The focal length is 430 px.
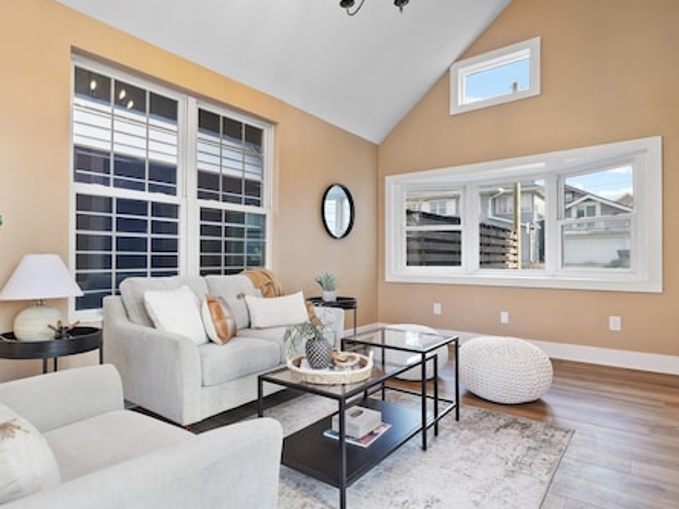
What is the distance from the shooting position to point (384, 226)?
18.6 ft

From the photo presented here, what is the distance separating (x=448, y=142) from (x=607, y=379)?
284 centimetres

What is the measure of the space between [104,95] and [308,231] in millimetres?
2312

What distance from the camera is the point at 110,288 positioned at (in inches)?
120

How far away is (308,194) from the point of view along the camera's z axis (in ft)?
15.2

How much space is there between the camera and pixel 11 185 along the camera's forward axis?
2402 mm

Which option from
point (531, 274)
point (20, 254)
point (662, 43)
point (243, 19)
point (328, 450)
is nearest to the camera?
point (328, 450)

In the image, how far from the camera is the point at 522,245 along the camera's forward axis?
5044mm

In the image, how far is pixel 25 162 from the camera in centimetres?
246

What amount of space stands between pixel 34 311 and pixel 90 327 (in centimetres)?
38

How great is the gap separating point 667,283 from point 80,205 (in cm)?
480

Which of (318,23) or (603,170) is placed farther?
(603,170)

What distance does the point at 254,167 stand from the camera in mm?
4172

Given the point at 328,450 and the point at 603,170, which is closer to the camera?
the point at 328,450

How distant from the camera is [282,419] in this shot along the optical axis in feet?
8.75

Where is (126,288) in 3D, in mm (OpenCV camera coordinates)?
(-1426, 225, 2757)

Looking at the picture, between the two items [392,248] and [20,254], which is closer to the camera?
[20,254]

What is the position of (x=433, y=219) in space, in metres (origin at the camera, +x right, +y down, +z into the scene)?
(1.15, -0.44, 5.57)

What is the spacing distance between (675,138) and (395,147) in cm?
268

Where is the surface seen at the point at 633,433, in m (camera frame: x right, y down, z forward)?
(1.70, 1.05, 2.71)

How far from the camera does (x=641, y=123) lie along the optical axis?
162 inches

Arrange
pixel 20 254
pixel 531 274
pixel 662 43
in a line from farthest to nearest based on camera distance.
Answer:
pixel 531 274
pixel 662 43
pixel 20 254

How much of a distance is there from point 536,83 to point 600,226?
1573 millimetres
